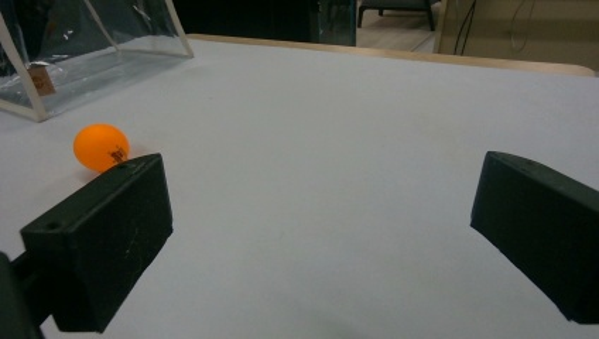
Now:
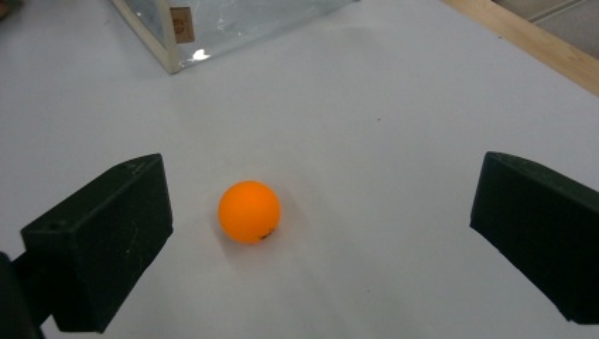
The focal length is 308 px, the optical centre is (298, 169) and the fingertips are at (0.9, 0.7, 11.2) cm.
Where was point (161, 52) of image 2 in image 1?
[23, 110]
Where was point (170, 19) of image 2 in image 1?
[29, 77]
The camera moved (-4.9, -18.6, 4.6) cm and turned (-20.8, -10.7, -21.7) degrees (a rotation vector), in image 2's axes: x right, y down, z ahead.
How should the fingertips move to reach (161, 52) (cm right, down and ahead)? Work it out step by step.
Match in image 1: (23, 110)
Lens distortion: small
Without the rotation = (23, 110) rotated by (20.8, 10.7, 21.7) degrees = (132, -100)
Shift in y = -100 - 52 = -152 px
Pixels from centre = -100 - 169 = -269 px
Depth = (focal length · move down - pixels from centre · move ahead) / shift = (308 · (-18.6) - (-269) · 4.6) / (-152) = (-5728.8 - (-1237.4)) / (-152) = -4491.4 / (-152) = 29.5 cm
Right of the camera = (x - centre x) · depth / focal length = (161 - 298) · 29.5 / 308 = -13.1 cm
Down from the camera = (y - centre y) · depth / focal length = (52 - 169) · 29.5 / 308 = -11.2 cm
From the fingertips = (right, down, depth) - fingertips = (-13.1, -11.2, 29.5) - (0.9, 0.7, 11.2) = (-14.0, -11.9, 18.3) cm
Between the fingers? no
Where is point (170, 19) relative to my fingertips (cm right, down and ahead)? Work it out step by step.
Match in image 1: (29, 77)
Lens distortion: small
Without the rotation = (29, 77) rotated by (20.8, 10.7, 21.7) degrees = (142, -142)
Shift in y = -142 - 19 = -161 px
Pixels from centre = -142 - 169 = -311 px
Depth = (focal length · move down - pixels from centre · move ahead) / shift = (308 · (-18.6) - (-311) · 4.6) / (-161) = (-5728.8 - (-1430.6)) / (-161) = -4298.2 / (-161) = 26.7 cm
Right of the camera ≈ -11.3 cm
Down from the camera ≈ -13.1 cm
From the fingertips = (right, down, depth) - fingertips = (-11.3, -13.1, 26.7) - (0.9, 0.7, 11.2) = (-12.2, -13.8, 15.5) cm
Between the fingers? no
